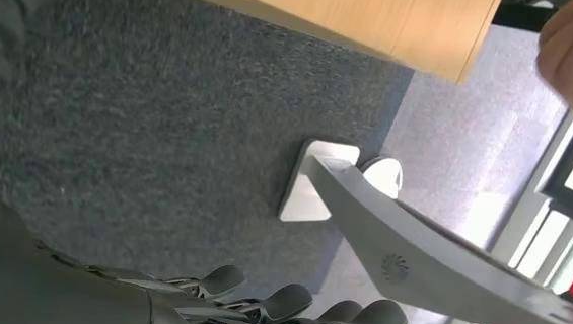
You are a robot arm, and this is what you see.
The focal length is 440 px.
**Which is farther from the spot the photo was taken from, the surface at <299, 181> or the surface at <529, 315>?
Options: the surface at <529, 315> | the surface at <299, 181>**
the surface at <299, 181>

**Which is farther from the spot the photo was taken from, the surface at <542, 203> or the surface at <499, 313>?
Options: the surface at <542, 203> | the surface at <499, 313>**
the surface at <542, 203>

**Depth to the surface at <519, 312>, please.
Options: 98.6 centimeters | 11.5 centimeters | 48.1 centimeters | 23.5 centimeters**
98.6 centimeters

